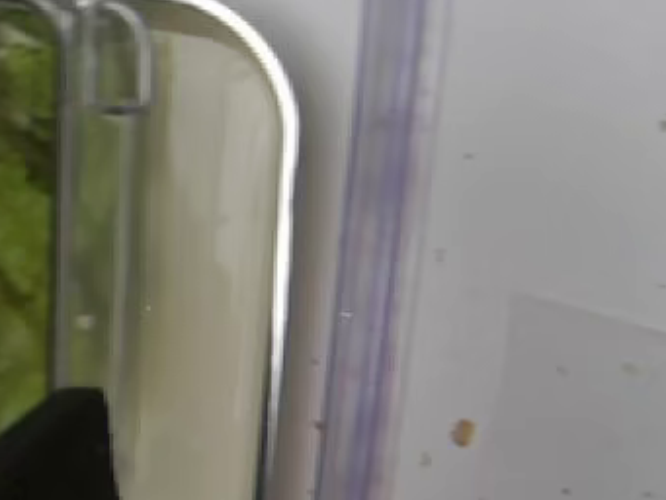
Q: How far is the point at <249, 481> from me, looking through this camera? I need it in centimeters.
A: approximately 25.6 centimeters
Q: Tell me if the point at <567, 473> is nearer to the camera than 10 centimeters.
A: no
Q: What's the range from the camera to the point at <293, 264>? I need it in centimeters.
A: approximately 24.0 centimeters
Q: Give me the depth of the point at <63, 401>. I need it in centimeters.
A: approximately 11.6 centimeters
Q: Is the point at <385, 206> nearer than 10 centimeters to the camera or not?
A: no
